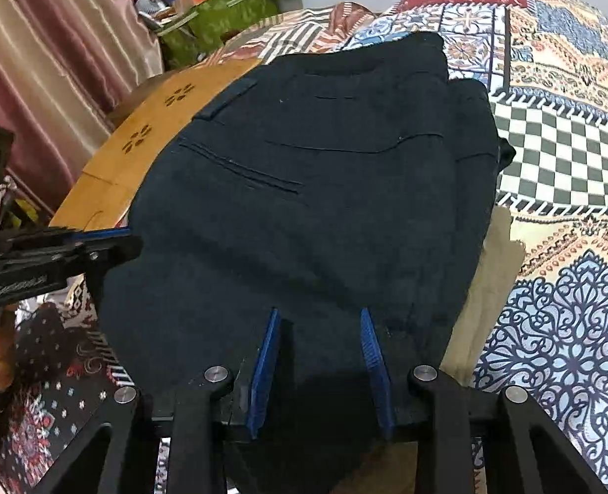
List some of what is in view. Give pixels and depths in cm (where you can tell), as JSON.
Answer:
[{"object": "wooden lap table", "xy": [155, 137], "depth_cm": 50.8}, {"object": "green bag", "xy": [224, 14], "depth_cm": 99.6}, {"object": "striped curtain", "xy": [31, 38]}]

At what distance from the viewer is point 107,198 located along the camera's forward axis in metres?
0.47

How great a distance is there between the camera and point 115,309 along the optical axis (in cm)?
16.1

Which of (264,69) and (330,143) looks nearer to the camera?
(330,143)

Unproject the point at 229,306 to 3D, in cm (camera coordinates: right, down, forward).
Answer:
(-3.6, 2.9, 14.5)

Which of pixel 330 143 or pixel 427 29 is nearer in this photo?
pixel 330 143

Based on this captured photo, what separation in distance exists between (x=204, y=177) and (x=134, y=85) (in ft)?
4.86

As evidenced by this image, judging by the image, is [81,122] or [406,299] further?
[81,122]

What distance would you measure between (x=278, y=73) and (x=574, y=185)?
0.794 ft

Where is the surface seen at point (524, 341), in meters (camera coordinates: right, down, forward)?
(0.106, 0.047, 0.115)

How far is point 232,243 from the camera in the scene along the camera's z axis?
0.16m

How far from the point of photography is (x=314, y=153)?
0.576 ft

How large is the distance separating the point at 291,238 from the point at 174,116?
519 millimetres

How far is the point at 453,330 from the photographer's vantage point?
12.4cm

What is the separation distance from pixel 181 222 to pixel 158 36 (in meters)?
1.59

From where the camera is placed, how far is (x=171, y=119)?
528mm

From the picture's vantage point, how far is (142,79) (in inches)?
47.47

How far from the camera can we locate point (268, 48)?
24.43 inches
